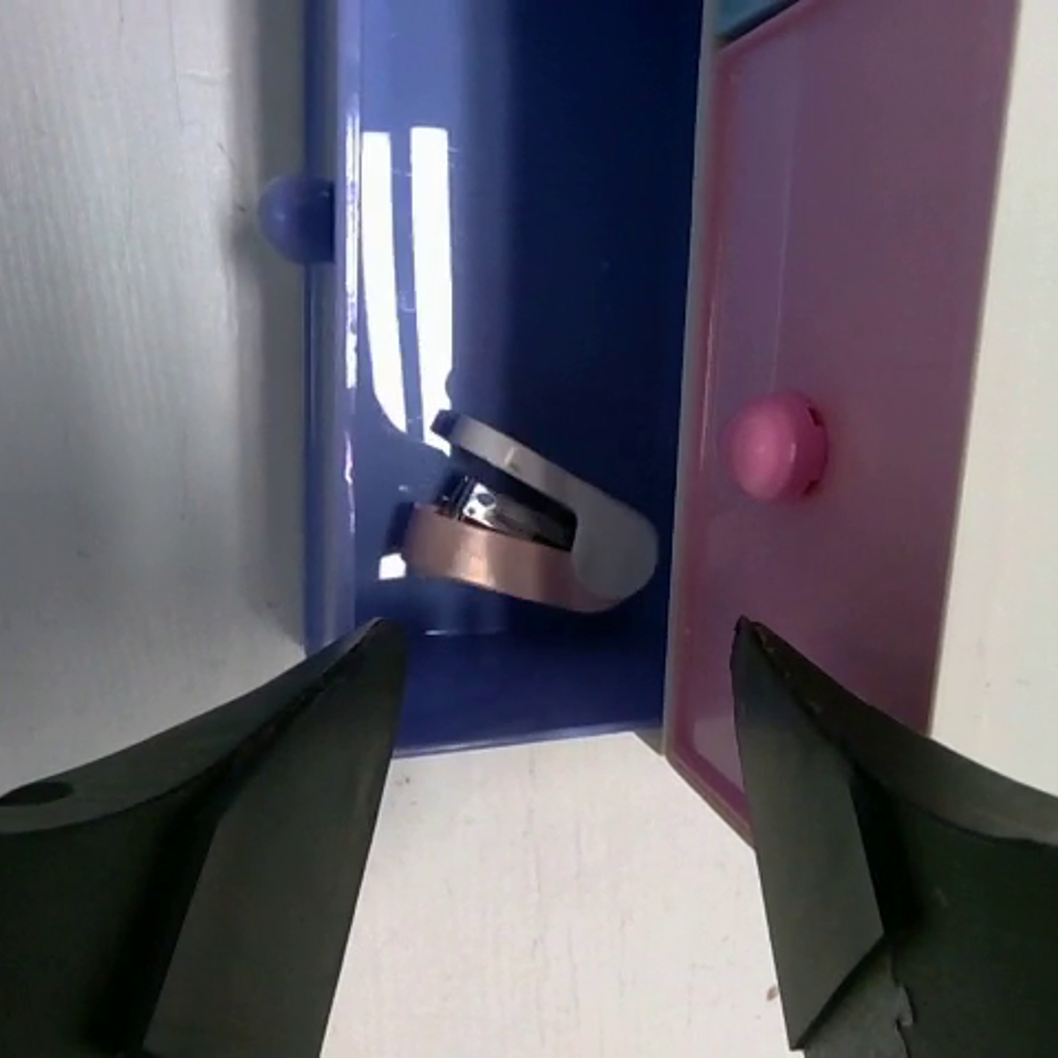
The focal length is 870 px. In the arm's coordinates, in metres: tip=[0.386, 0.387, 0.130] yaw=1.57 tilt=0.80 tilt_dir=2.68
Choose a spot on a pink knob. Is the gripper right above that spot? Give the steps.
Pink knob: pixel (774, 439)
Where the gripper would land: (440, 547)
Error right in the image: about 0.029 m
Error up in the image: about 0.034 m
Image right, in the arm's axes = (cos(yaw), sin(yaw)) = (cos(1.57), sin(1.57)) = (0.001, 1.000)
Image up, in the arm's axes = (-sin(yaw), cos(yaw)) = (-1.000, 0.001)
Move = error right * image right + error up * image up = 0.029 * (0.001, 1.000) + 0.034 * (-1.000, 0.001) = (-0.034, 0.029) m
Target = tip + move = (0.386, 0.387) + (-0.034, 0.029) = (0.352, 0.416) m
Length of the move = sqrt((-0.034)^2 + 0.029^2) = 0.045 m
Lined up (within 0.02 m)? 0.045 >= 0.02, so no
